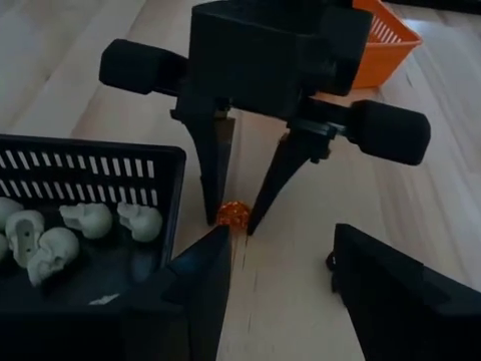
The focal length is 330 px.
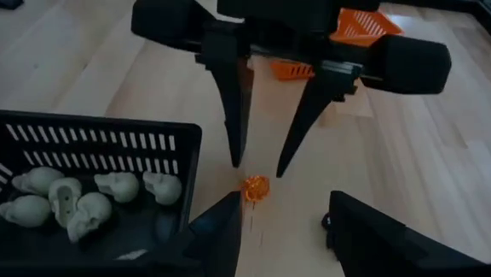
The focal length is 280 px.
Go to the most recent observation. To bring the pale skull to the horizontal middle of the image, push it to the right.
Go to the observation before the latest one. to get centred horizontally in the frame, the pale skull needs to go right.
